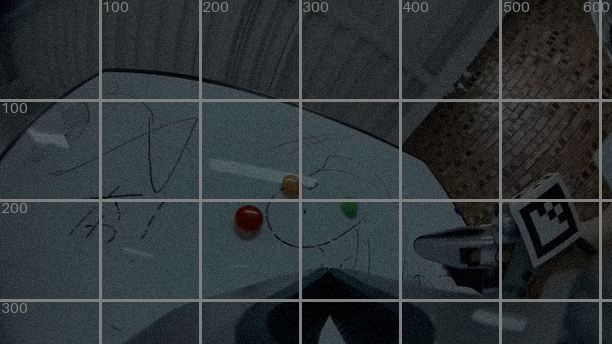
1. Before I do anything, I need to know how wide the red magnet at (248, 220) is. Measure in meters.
0.028
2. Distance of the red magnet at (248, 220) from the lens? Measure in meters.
0.153
